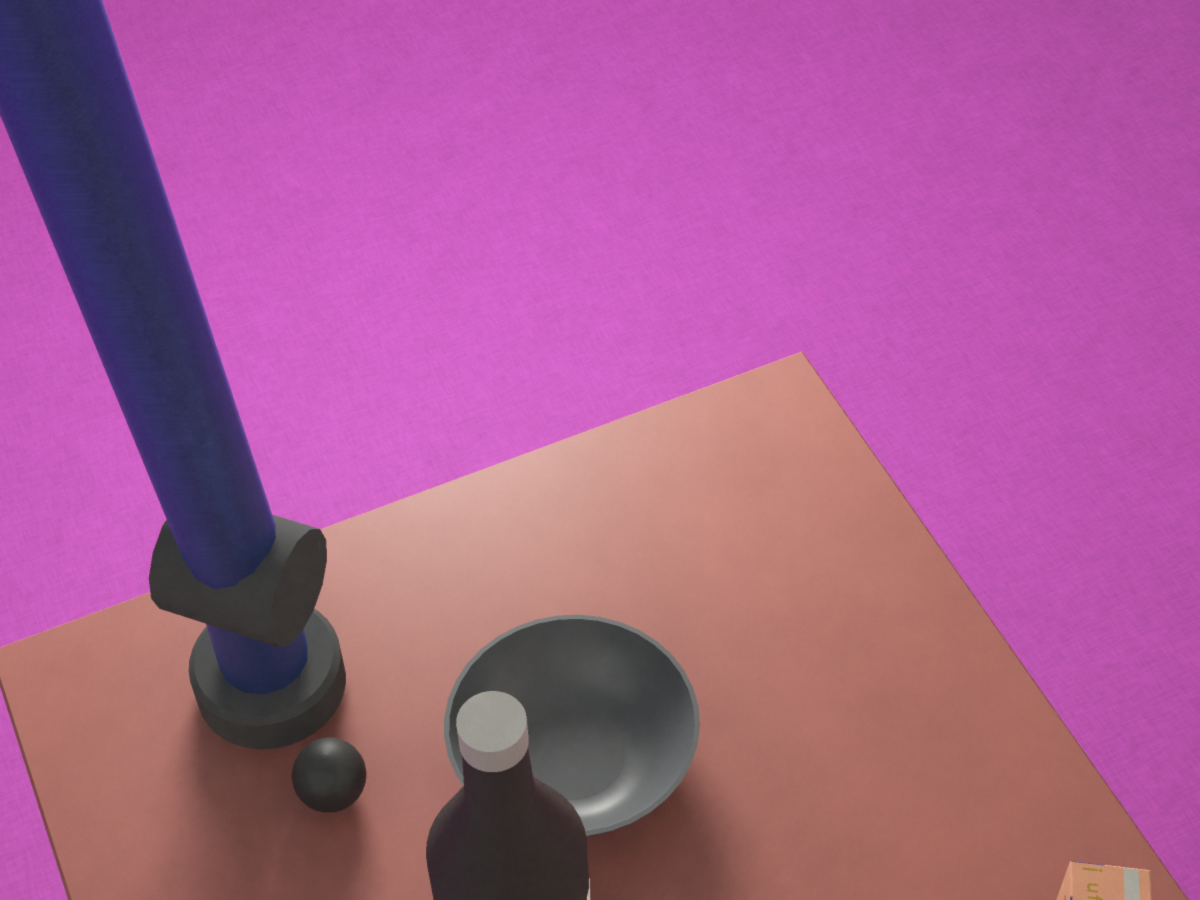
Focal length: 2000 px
Of the point at (48, 49) and the bowl seen at (590, 713), which one is farther from the camera?
The bowl seen at (590, 713), by depth.
Of the point at (117, 549) and the point at (497, 682), which one is farther from the camera?
The point at (117, 549), by depth.
Of the point at (150, 528) and the point at (582, 696), which one is farther from the camera?
The point at (150, 528), by depth.
Of the point at (1082, 553) and the point at (564, 762), which one is farther from the camera?
The point at (1082, 553), by depth.
How far is the bowl seen at (590, 713) to the point at (582, 696)? A rough figure will do.
Somewhere around 13 mm.
